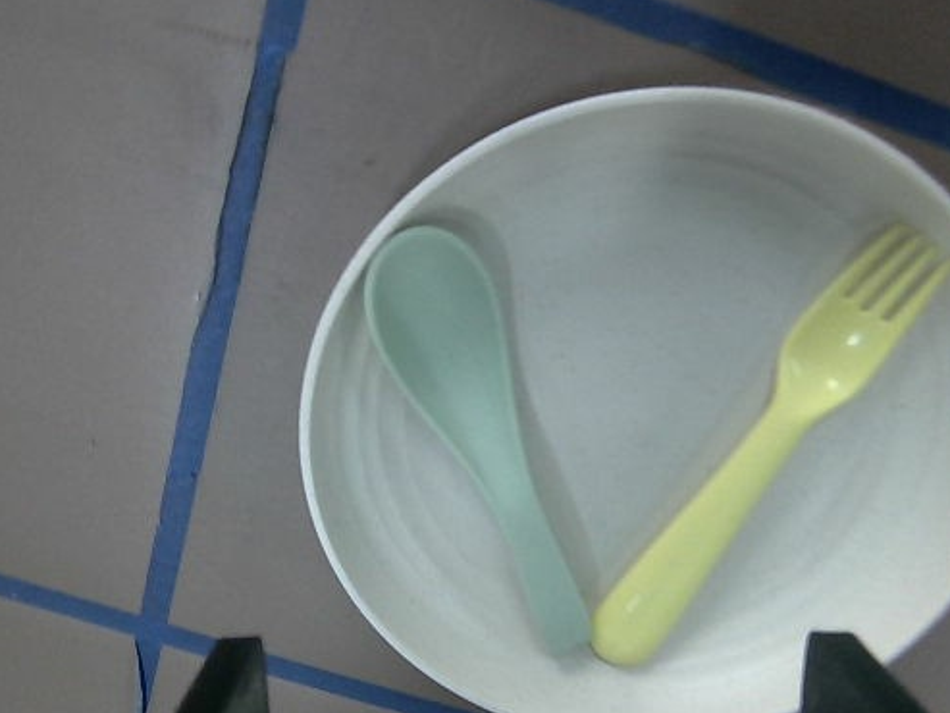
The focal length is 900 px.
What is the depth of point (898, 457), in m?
0.28
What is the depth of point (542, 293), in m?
0.26
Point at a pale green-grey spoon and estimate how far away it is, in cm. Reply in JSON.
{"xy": [476, 424], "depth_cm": 26.3}
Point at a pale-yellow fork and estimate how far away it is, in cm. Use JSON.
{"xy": [773, 461], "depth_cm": 26.4}
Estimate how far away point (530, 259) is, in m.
0.25
